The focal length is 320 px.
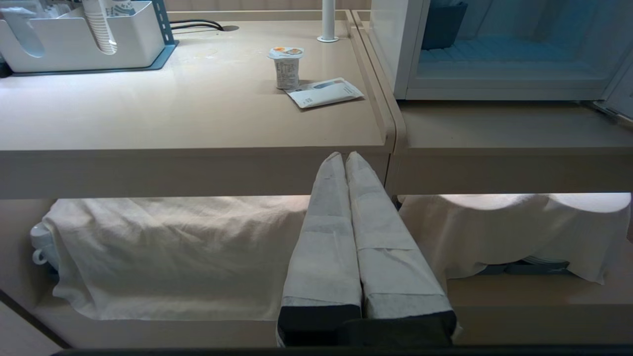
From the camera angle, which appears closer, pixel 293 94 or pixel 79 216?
pixel 293 94

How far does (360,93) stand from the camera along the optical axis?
22.79 inches

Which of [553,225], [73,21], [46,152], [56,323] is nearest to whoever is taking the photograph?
[46,152]

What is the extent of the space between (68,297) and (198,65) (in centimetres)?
66.0

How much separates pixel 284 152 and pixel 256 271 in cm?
42.3

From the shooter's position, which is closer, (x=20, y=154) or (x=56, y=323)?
(x=20, y=154)

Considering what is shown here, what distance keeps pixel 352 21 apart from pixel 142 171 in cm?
69.8

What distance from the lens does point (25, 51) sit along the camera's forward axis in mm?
640

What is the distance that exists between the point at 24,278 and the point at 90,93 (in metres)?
0.514

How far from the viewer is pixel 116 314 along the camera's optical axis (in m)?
0.795

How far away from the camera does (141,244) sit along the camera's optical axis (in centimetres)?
78.2

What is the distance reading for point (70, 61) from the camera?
659 mm

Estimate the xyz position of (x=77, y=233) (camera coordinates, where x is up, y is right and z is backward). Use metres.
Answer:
(-0.122, -0.577, -0.769)

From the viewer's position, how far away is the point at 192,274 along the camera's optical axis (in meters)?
0.800

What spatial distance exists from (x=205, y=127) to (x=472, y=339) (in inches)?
36.38

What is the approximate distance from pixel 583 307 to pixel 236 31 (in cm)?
118.2

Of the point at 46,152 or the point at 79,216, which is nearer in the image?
the point at 46,152

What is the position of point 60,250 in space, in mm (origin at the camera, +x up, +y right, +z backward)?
(-165, -622, -775)

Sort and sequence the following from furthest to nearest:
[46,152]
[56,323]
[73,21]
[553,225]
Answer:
1. [56,323]
2. [553,225]
3. [73,21]
4. [46,152]

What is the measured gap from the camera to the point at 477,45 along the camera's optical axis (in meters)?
0.632

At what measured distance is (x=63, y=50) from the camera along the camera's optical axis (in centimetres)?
64.6

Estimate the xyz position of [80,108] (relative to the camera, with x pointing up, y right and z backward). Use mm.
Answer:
(130, -410, -554)

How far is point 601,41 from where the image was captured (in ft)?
1.723
